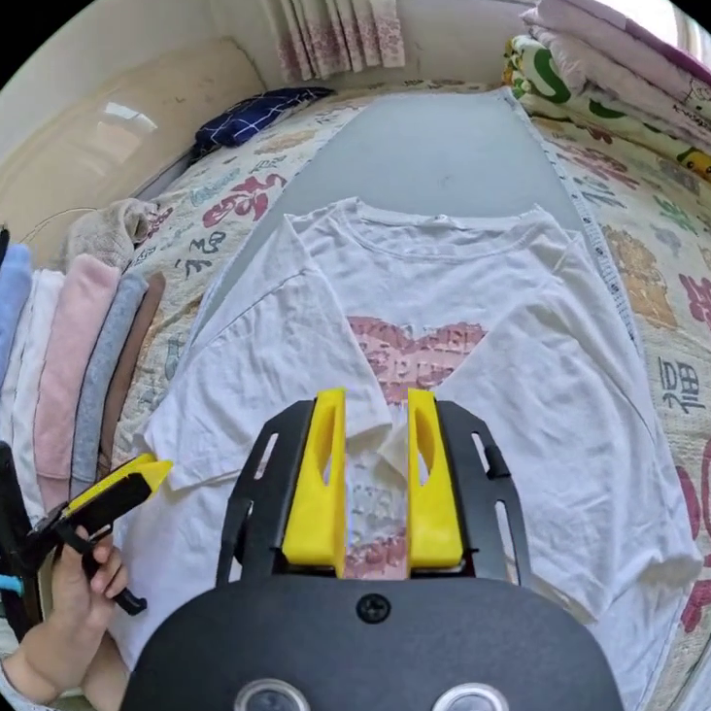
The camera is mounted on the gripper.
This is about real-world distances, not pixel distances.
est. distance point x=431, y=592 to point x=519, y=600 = 19 mm
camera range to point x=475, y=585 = 38 mm
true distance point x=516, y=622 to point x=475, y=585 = 12 mm
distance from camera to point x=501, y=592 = 36 mm
